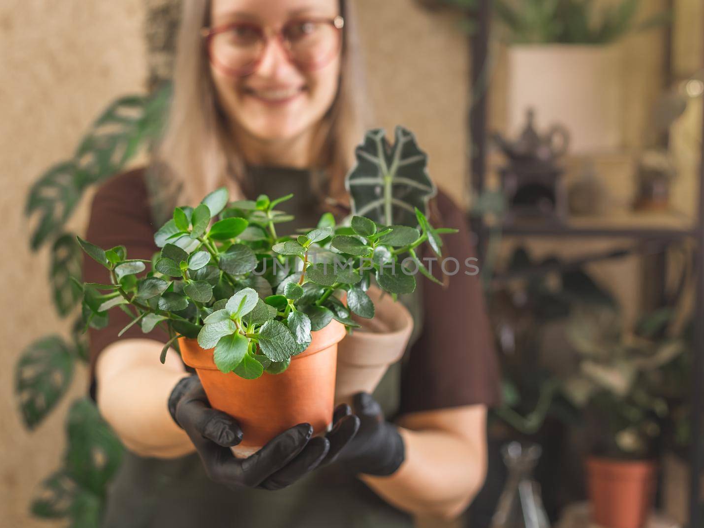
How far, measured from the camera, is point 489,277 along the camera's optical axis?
1.47 metres

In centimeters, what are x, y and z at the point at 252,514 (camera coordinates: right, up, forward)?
(-14, -35, 93)

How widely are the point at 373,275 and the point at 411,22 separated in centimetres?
133

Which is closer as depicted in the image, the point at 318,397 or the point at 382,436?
the point at 318,397

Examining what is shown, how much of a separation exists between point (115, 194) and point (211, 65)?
0.24 m

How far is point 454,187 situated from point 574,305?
42 centimetres

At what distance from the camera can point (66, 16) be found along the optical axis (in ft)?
5.31

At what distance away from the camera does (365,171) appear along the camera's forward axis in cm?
59

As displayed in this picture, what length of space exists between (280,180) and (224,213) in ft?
1.60

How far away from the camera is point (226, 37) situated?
86cm

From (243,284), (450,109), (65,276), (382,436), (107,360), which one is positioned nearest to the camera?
(243,284)

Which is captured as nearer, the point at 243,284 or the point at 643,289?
the point at 243,284

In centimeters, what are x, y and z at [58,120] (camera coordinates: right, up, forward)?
(-73, 36, 166)

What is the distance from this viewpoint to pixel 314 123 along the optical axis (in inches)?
40.1

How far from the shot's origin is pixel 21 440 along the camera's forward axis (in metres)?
1.73

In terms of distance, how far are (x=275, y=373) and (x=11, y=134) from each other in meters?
1.48

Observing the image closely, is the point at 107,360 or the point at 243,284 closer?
the point at 243,284

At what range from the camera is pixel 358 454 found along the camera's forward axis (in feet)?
2.01

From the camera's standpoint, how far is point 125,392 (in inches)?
31.1

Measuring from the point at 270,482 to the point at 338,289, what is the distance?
0.62 ft

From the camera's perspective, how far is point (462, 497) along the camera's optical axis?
998mm

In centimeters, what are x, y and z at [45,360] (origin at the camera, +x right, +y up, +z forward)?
(-64, -20, 139)

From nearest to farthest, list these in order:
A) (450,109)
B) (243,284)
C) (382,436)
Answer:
(243,284) < (382,436) < (450,109)
